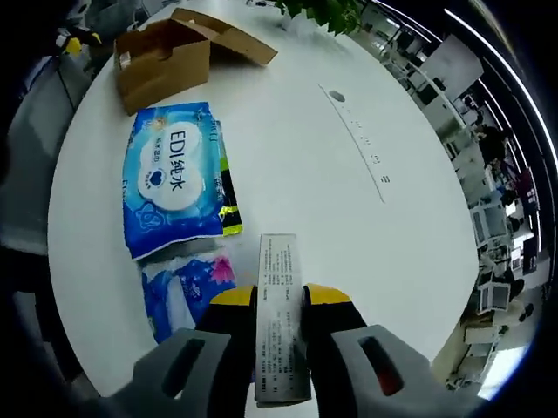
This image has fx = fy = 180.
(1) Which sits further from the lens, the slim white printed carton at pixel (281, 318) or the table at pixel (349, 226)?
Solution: The table.
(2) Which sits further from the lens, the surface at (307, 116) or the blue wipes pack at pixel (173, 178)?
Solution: The surface at (307, 116).
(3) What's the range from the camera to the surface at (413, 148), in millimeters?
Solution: 387 millimeters.
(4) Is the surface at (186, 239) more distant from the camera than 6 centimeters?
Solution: Yep.
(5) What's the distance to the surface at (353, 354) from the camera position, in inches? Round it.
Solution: 2 inches.
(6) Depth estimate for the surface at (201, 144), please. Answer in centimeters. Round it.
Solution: 18 centimeters.
